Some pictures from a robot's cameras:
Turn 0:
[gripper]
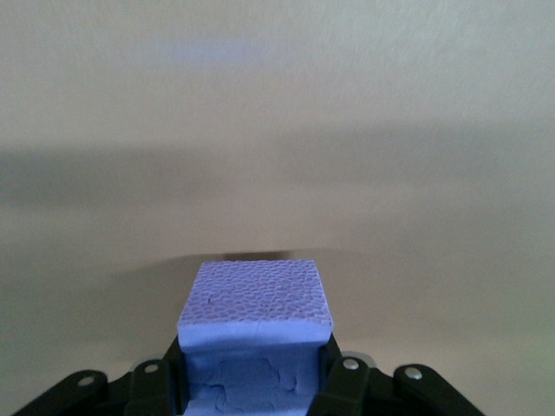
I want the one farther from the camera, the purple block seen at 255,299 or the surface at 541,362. the surface at 541,362
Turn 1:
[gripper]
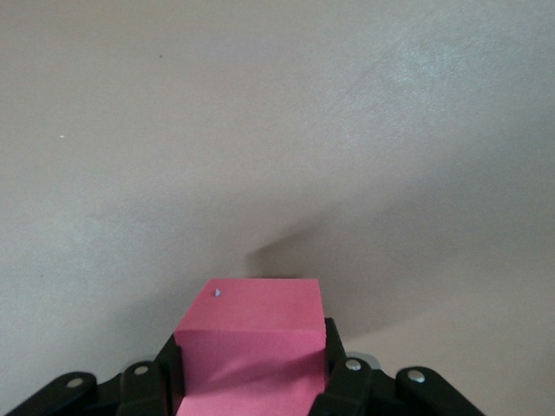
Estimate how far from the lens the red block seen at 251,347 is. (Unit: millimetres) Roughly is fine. 130 mm
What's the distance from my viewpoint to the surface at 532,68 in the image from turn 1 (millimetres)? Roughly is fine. 188 mm
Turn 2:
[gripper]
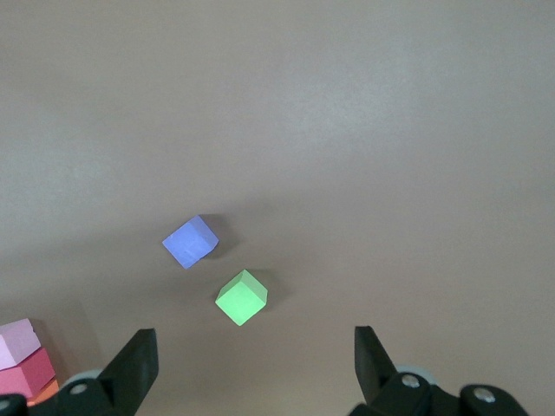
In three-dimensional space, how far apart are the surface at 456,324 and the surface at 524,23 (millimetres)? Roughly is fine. 513 mm
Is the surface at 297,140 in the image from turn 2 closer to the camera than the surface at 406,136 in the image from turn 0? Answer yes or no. no
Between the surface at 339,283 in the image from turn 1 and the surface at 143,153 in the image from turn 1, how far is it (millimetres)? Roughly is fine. 145 mm
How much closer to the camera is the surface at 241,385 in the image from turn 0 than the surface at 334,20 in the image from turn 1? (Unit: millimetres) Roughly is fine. 66 mm
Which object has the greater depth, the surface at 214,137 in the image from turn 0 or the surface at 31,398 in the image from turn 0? the surface at 31,398 in the image from turn 0
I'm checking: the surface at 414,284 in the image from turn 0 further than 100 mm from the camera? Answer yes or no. yes
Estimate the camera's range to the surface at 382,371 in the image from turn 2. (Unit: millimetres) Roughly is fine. 114 mm
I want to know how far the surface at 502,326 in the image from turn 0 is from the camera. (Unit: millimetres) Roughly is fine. 242 mm
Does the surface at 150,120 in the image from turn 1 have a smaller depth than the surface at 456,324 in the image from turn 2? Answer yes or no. yes
